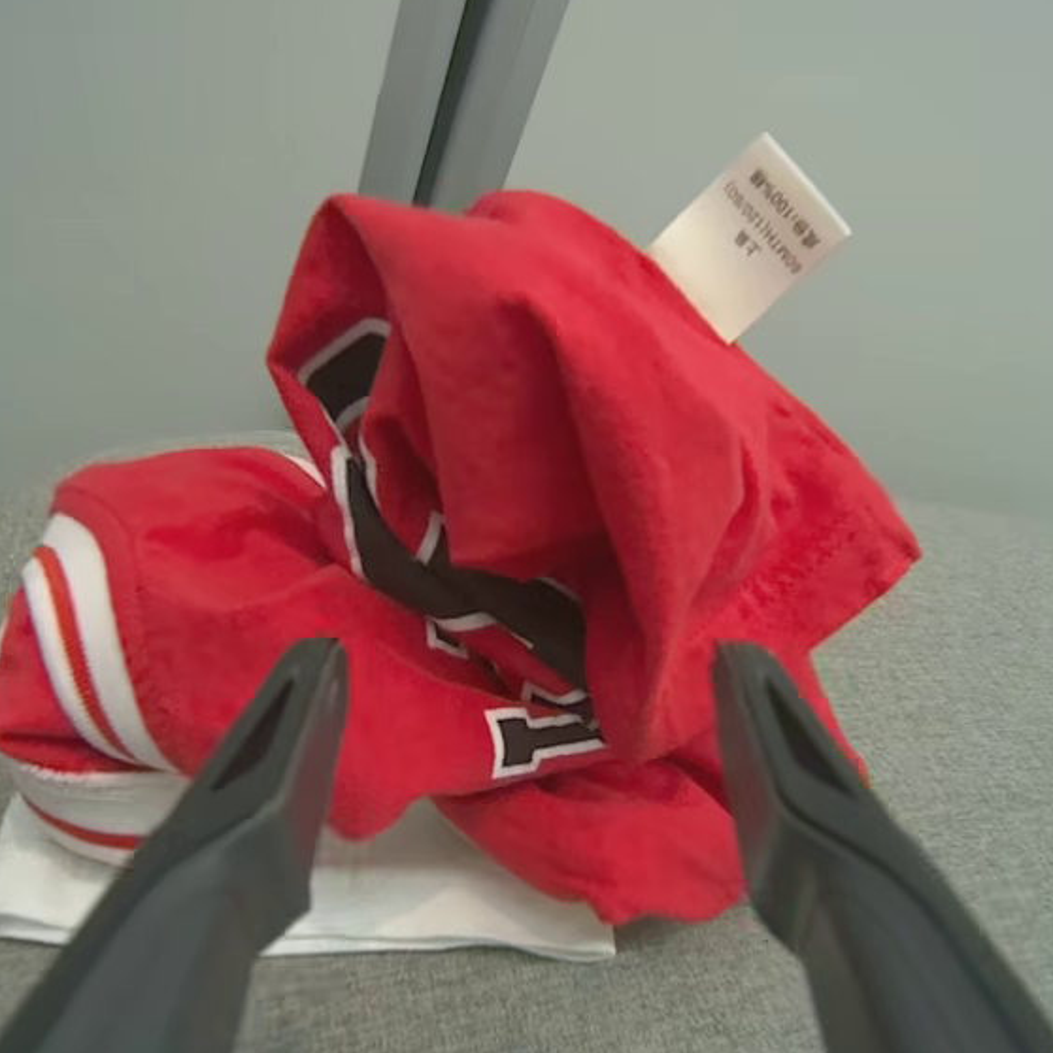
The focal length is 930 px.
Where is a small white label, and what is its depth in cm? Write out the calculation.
Pixel: (750, 236)
Opposite edges: (704, 189), (792, 286)
Span in pixels = sqrt((792 - 704)**2 + (286 - 189)**2) = 131 px
True span ~ 2.5 cm
Depth = focal length * true span / span in pixels = 930 * 2.5 / 131 = 17.7 cm
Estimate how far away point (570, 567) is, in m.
0.160
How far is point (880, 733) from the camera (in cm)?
26.9
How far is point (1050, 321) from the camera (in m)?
0.729
